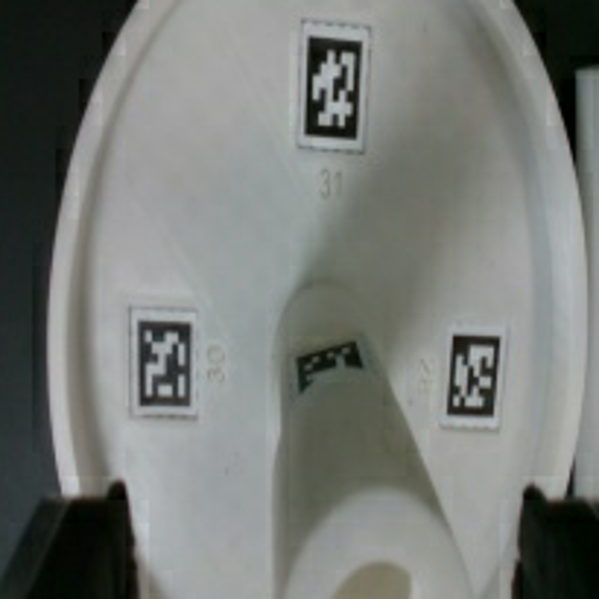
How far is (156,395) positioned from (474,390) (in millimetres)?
132

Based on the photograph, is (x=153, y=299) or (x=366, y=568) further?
(x=153, y=299)

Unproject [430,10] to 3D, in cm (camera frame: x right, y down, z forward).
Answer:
(4.8, -6.0, 16.9)

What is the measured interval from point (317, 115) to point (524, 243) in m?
0.089

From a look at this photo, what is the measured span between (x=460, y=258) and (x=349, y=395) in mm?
84

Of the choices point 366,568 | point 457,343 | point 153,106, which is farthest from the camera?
point 457,343

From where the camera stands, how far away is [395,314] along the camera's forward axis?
18.9 cm

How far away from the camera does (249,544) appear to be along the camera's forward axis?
198 millimetres

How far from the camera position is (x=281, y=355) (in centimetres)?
17.3

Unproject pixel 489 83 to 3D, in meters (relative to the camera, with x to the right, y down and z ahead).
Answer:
(0.072, -0.046, 0.175)

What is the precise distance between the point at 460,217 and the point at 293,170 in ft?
0.221

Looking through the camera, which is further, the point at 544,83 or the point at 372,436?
the point at 544,83

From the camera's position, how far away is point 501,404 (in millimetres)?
198

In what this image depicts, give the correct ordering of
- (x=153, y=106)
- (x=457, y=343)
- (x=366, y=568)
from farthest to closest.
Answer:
1. (x=457, y=343)
2. (x=153, y=106)
3. (x=366, y=568)

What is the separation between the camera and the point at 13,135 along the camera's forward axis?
6.62 inches

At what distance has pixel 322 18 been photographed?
167 millimetres

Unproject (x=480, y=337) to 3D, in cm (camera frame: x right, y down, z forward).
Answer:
(7.5, 0.9, 19.3)

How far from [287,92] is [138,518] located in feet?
0.378

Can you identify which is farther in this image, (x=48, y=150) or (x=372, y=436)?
(x=48, y=150)

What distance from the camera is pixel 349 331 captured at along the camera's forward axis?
0.543 feet

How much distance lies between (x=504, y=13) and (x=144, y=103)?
5.07 inches

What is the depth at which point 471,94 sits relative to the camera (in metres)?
0.176

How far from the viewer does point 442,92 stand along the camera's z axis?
0.575 ft
